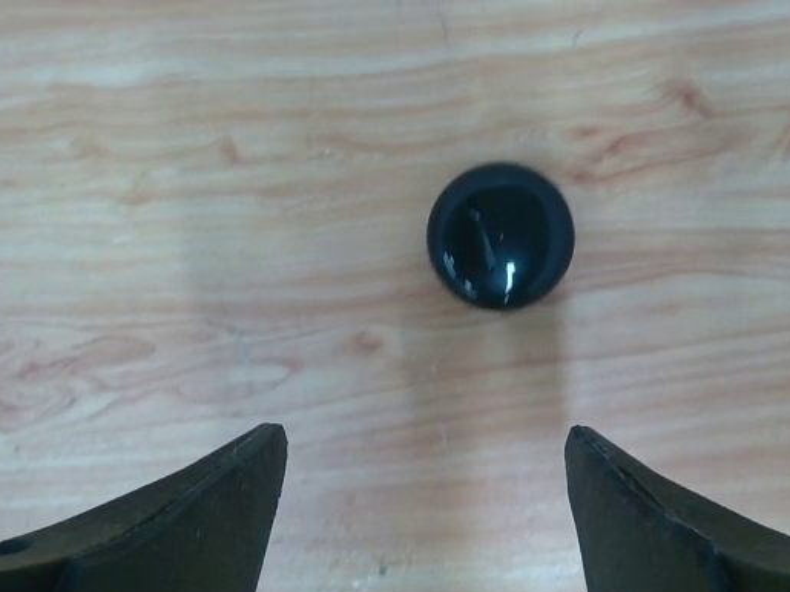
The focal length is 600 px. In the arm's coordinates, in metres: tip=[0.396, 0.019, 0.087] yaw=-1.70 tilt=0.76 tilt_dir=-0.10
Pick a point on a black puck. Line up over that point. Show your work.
Black puck: at (500, 229)
Spot straight below the gripper: (437, 395)
Gap right in the picture ≈ 0.022 m
Gap up in the picture ≈ 0.058 m
Picture right, in the arm's axes = (cos(yaw), sin(yaw)) = (cos(-1.70), sin(-1.70)) = (-0.129, -0.992)
Picture up, in the arm's axes = (-sin(yaw), cos(yaw)) = (0.992, -0.129)
Move = gap right * picture right + gap up * picture up = 0.022 * (-0.129, -0.992) + 0.058 * (0.992, -0.129) = (0.055, -0.029) m
New position = tip + move = (0.396, 0.019) + (0.055, -0.029) = (0.451, -0.010) m
Length of the move = sqrt(0.055^2 + (-0.029)^2) = 0.062 m
Already lined up (within 0.02 m)? 0.062 >= 0.02, so no
